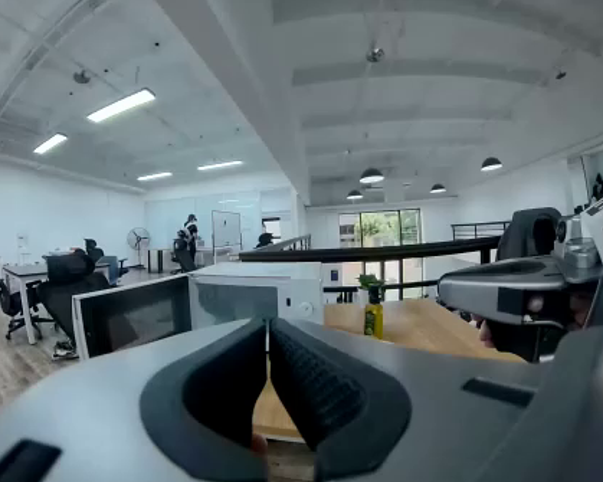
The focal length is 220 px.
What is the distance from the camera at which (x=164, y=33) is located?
6.072ft

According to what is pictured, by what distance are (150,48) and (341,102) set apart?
4.08m

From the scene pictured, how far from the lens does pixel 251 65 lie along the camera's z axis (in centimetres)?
132.9

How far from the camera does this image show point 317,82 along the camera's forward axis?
3643 millimetres

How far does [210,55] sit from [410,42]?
12.121 ft

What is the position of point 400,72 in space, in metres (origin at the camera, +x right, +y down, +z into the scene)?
(2.122, -3.279, 3.505)

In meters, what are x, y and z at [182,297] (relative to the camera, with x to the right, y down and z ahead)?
(-0.416, 0.210, 0.696)

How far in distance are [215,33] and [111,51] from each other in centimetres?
294.8

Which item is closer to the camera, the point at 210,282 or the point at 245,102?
the point at 210,282

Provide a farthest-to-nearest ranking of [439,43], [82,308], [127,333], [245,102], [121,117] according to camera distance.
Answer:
1. [121,117]
2. [439,43]
3. [245,102]
4. [127,333]
5. [82,308]

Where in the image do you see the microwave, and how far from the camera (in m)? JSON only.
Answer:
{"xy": [256, 298], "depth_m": 0.736}

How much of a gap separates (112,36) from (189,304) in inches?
149.56

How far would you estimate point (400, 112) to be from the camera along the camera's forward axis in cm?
501.7

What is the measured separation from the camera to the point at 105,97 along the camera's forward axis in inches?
104.76

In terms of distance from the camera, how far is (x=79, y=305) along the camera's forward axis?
353mm

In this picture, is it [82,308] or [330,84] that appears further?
[330,84]

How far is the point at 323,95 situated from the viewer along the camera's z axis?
164.95 inches

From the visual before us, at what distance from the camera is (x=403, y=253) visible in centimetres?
139.7
